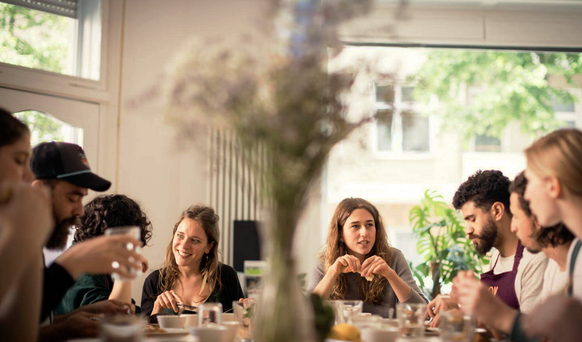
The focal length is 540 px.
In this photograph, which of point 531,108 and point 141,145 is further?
point 531,108

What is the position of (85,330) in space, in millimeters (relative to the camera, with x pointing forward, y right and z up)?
(1650, -623, -483)

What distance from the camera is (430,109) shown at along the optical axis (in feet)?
29.7

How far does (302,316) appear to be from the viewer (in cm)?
116

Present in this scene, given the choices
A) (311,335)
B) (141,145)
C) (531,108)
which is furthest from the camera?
(531,108)

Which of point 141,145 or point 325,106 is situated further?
point 141,145

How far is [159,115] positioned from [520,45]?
4.76 metres

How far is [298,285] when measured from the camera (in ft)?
4.00

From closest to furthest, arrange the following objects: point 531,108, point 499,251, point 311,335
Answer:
point 311,335, point 499,251, point 531,108

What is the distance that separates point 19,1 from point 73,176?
2.58 meters

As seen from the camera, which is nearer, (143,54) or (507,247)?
(507,247)

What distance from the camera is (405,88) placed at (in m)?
9.39

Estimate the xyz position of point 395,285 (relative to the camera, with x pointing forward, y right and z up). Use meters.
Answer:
(2.80, 0.54, -0.58)

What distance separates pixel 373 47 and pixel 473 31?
0.95 m

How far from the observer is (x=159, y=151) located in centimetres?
470

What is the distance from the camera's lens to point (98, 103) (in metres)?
4.40

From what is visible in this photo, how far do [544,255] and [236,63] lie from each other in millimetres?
1841

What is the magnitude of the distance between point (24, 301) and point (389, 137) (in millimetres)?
979

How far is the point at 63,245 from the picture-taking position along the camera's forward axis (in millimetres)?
2006

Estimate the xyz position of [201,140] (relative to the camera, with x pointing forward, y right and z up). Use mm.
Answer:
(1238, -202, 69)

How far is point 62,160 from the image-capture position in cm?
203

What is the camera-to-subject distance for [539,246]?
6.70 feet

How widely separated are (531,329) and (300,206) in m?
0.66
